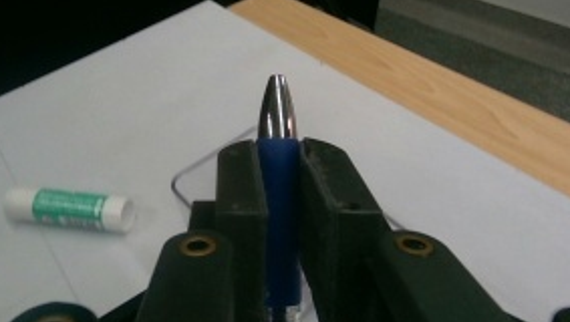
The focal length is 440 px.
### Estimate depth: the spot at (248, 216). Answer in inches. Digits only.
3

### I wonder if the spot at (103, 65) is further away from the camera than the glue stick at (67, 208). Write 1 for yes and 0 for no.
1

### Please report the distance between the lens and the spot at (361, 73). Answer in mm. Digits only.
463

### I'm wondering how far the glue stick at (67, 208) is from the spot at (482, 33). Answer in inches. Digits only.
66

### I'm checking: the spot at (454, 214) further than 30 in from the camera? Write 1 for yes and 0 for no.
0

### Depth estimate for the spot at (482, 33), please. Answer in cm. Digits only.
165

